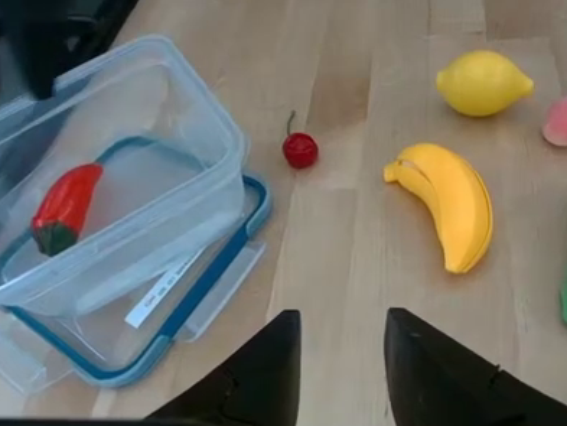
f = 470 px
Query: how wide would u say the red pepper at column 65, row 210 is
Round it. Write numbers in words.
Result: three centimetres
Query: Distance of the red pepper at column 65, row 210 from the lens? Round it. Write numbers in words.
Result: thirty-two centimetres
